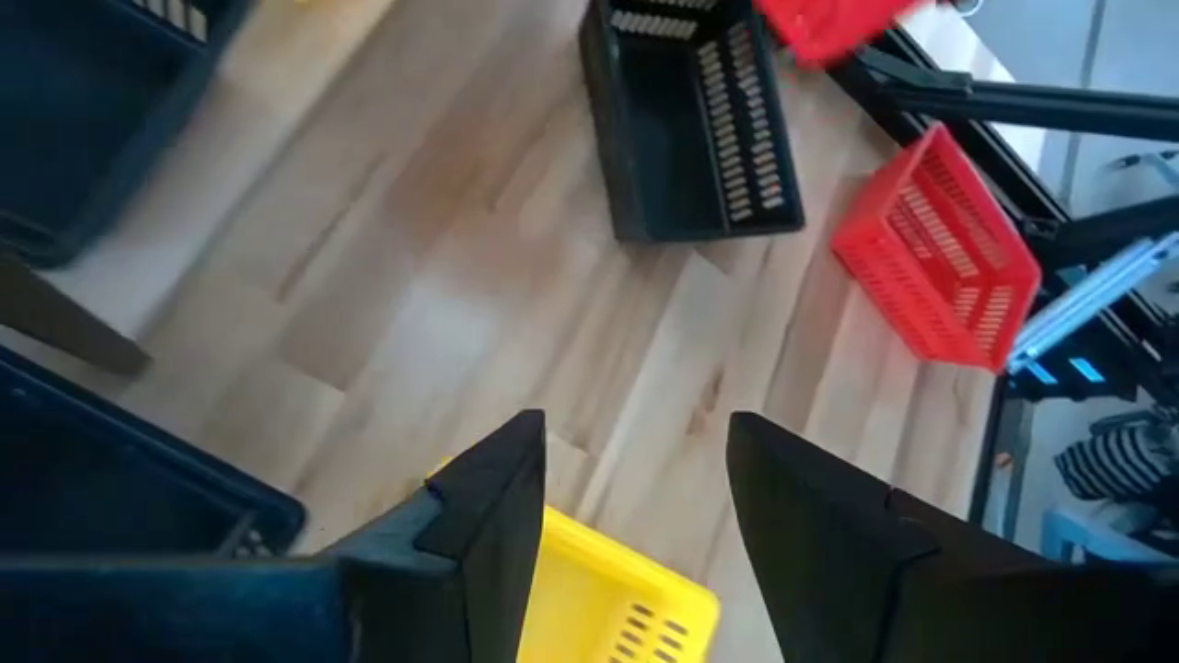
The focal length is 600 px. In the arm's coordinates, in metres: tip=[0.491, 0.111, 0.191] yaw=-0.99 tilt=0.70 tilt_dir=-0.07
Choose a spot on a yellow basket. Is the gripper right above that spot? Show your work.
Yellow basket: pixel (619, 610)
Going straight down, the gripper lands at: (428, 448)
Gap right in the image ~ 0.104 m
Gap up in the image ~ -0.085 m
Image right, in the arm's axes = (cos(yaw), sin(yaw)) = (cos(-0.99), sin(-0.99)) = (0.549, -0.836)
Image up, in the arm's axes = (-sin(yaw), cos(yaw)) = (0.836, 0.549)
Move = gap right * image right + gap up * image up = 0.104 * (0.549, -0.836) + (-0.085) * (0.836, 0.549) = (-0.014, -0.134) m
New position = tip + move = (0.491, 0.111) + (-0.014, -0.134) = (0.477, -0.023) m
Length of the move = sqrt((-0.014)**2 + (-0.134)**2) = 0.135 m
Lined up (within 0.02 m)? 0.135 >= 0.02, so no
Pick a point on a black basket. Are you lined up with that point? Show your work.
Black basket: pixel (693, 148)
Going straight down, the gripper lands at: (428, 448)
Gap right in the image ~ 0.158 m
Gap up in the image ~ 0.190 m
Image right, in the arm's axes = (cos(yaw), sin(yaw)) = (cos(-0.99), sin(-0.99)) = (0.549, -0.836)
Image up, in the arm's axes = (-sin(yaw), cos(yaw)) = (0.836, 0.549)
Move = gap right * image right + gap up * image up = 0.158 * (0.549, -0.836) + 0.190 * (0.836, 0.549) = (0.246, -0.028) m
New position = tip + move = (0.491, 0.111) + (0.246, -0.028) = (0.737, 0.083) m
Length of the move = sqrt(0.246**2 + (-0.028)**2) = 0.248 m
Lined up (within 0.02 m)? 0.248 >= 0.02, so no
